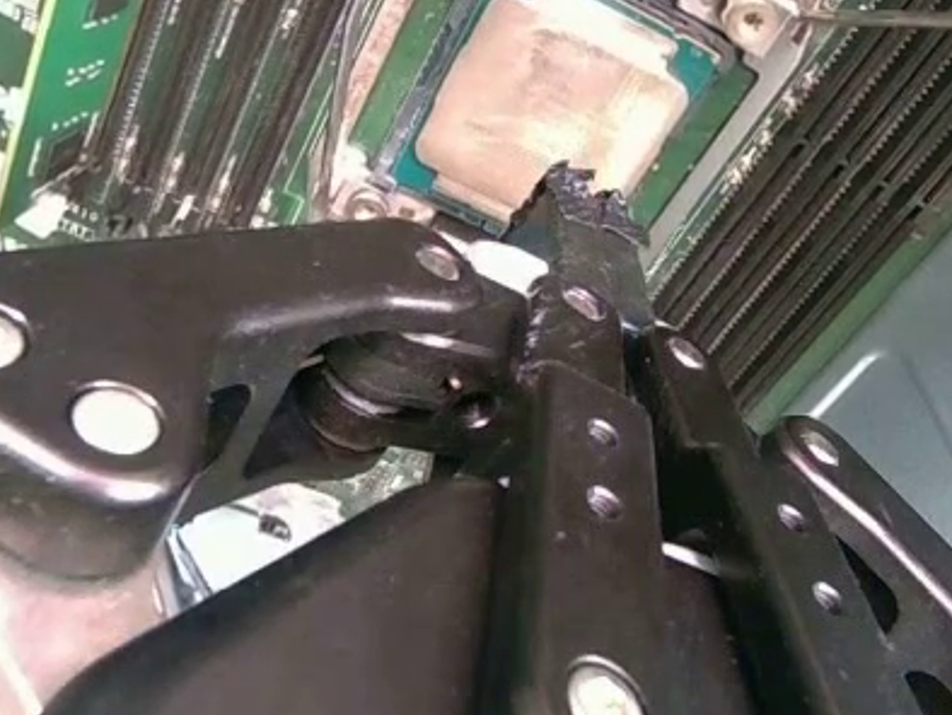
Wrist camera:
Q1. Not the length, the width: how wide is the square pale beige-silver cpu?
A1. 0.044 m

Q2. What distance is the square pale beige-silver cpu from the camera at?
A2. 0.180 m

